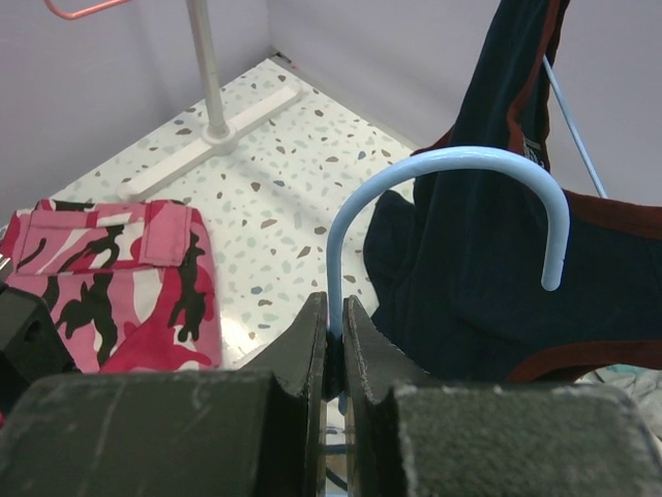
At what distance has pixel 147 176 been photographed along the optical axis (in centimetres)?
62.5

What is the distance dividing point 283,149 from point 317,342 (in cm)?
64.3

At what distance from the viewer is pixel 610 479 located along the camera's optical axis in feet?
0.095

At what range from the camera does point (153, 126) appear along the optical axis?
0.737m

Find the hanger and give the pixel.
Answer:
[456, 162]

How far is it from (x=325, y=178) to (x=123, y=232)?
314mm

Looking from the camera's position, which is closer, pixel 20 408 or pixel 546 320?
pixel 20 408

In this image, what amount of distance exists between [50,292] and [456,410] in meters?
0.610

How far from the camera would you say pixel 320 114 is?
750 mm

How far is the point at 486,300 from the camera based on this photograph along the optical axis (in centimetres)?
39.5

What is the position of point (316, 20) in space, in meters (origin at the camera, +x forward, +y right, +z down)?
(0.732, -0.042, -0.425)

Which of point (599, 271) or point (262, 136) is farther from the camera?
point (262, 136)

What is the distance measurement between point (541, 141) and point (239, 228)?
43.1 cm

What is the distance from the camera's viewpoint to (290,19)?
0.769 m

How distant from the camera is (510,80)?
1.087ft

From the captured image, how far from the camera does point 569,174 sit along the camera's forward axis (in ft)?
1.992

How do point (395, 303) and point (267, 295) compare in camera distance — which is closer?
point (395, 303)

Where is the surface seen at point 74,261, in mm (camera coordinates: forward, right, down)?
(529, -347, 9)
